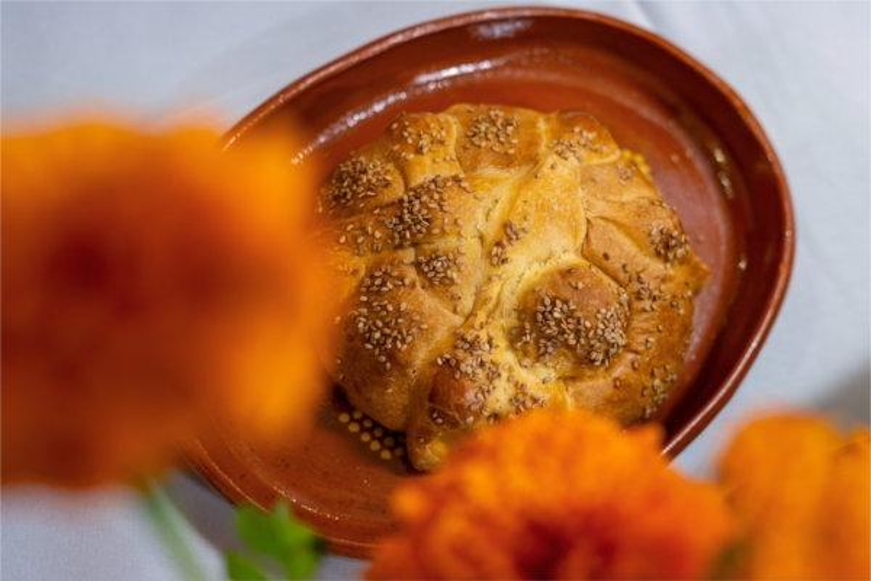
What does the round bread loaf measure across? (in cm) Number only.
14.0

